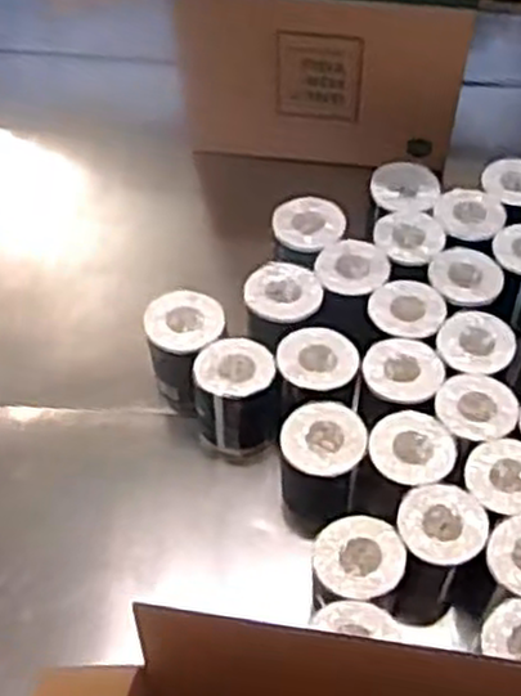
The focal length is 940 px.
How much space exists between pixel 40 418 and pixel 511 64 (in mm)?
936

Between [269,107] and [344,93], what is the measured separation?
0.108m

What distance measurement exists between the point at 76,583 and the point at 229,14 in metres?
0.737

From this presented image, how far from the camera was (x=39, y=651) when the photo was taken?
1.013 metres

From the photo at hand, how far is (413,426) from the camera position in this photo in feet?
3.390

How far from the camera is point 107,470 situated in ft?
3.639

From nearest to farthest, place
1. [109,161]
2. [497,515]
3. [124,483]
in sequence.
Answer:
[497,515]
[124,483]
[109,161]

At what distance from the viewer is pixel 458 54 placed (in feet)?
4.052

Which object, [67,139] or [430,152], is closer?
[430,152]

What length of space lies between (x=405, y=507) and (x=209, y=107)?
68.1cm

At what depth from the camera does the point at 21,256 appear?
4.285 feet

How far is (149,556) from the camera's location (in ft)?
3.512

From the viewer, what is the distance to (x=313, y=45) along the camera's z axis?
1.277m

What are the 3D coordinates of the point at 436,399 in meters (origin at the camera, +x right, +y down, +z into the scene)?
(0.200, 0.059, 1.054)

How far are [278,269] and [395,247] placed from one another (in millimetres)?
150

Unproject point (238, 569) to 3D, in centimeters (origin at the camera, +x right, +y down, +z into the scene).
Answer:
(-2.6, 25.6, 106.2)

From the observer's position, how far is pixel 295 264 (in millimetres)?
1191

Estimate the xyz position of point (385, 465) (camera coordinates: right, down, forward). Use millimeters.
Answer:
(134, 126, 992)

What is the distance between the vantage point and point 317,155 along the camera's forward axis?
1410 mm

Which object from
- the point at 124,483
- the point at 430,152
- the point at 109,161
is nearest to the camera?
the point at 124,483

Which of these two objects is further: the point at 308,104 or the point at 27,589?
the point at 308,104

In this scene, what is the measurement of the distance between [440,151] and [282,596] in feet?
2.301
